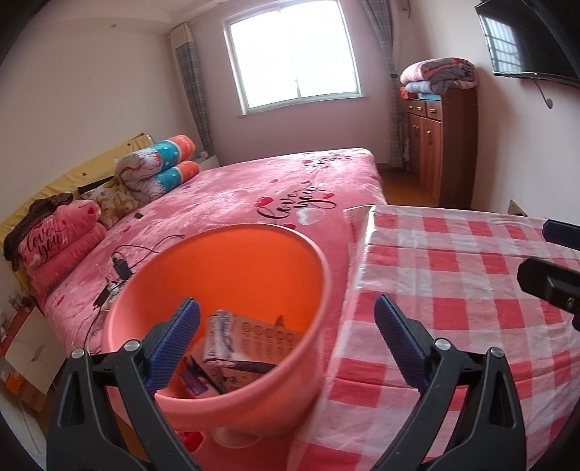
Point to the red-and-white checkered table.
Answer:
[453, 290]

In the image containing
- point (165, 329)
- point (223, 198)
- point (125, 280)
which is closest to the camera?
point (165, 329)

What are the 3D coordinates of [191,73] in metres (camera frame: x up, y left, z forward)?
(2.006, 1.171, 2.006)

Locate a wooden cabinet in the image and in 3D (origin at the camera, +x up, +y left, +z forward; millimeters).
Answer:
(442,145), at (596, -1022, 1101)

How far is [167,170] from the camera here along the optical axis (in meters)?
1.55

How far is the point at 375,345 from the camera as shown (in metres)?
0.23

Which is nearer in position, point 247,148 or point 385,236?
point 385,236

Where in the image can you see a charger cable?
[120,268]

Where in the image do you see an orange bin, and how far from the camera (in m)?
(232,275), 0.272 m

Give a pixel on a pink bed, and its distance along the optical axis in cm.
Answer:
[254, 188], 107.2 cm

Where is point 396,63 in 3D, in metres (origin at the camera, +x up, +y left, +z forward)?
(1.766, -1.118, 1.536)

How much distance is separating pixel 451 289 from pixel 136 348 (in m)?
0.36

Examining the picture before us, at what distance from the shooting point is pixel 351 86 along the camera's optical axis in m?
2.00

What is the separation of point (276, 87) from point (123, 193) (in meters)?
2.04

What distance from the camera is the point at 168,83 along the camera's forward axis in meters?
2.03

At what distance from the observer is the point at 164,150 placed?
1.46m

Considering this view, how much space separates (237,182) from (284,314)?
112.8 centimetres

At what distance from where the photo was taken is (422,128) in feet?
4.63

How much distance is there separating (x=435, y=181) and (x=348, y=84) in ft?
4.97

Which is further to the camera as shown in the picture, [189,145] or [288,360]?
[189,145]

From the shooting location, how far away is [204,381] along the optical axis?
0.19m

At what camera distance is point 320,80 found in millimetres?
2060

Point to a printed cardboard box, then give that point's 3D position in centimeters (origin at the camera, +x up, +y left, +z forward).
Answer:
(261, 341), at (-10.9, 2.6, 21.2)
